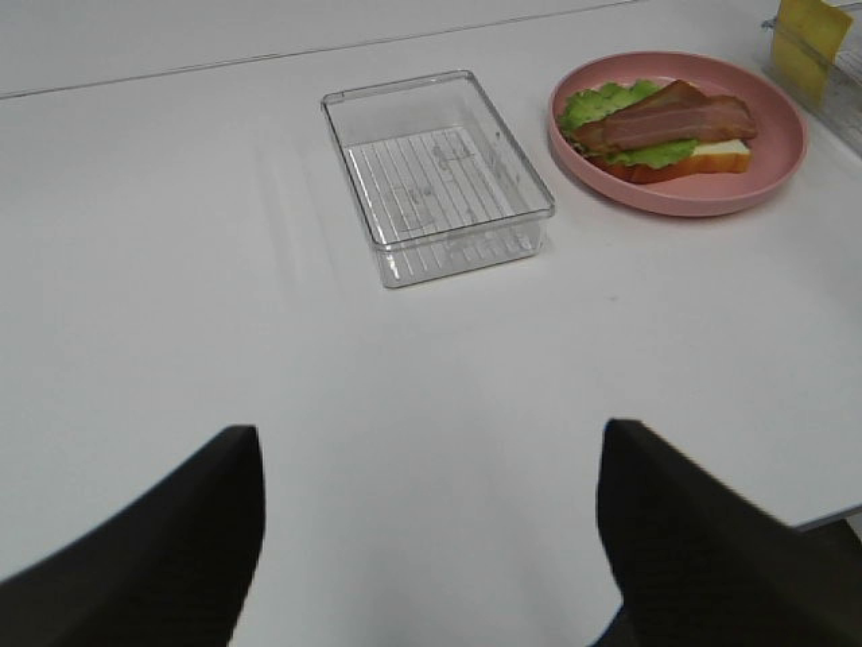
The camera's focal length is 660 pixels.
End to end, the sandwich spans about 15.9 centimeters.
